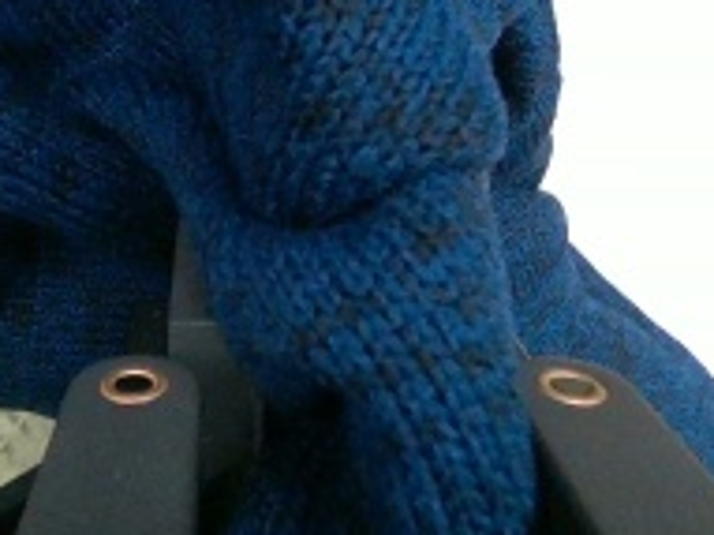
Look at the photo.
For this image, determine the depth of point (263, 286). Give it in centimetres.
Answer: Point (263, 286) is at a depth of 7.7 centimetres.
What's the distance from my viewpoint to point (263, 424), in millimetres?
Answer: From where the picture was taken, point (263, 424) is about 83 millimetres away.
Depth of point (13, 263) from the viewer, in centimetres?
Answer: Relative to the camera, point (13, 263) sits at a depth of 11.7 centimetres.
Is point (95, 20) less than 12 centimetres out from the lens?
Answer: yep
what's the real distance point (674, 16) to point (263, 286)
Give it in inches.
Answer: Point (674, 16) and point (263, 286) sit about 14.1 inches from each other.
